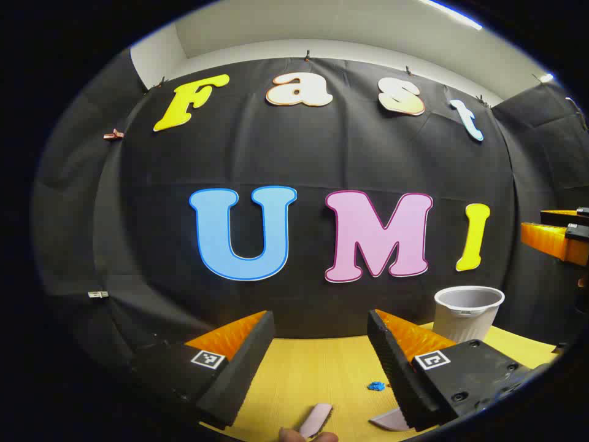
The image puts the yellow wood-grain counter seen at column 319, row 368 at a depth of 42.1 centimetres.
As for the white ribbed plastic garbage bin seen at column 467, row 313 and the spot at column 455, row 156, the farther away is the spot at column 455, row 156.
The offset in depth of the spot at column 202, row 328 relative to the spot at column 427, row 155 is 8.2 centimetres.
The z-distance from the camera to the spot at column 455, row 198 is 48.2 centimetres.
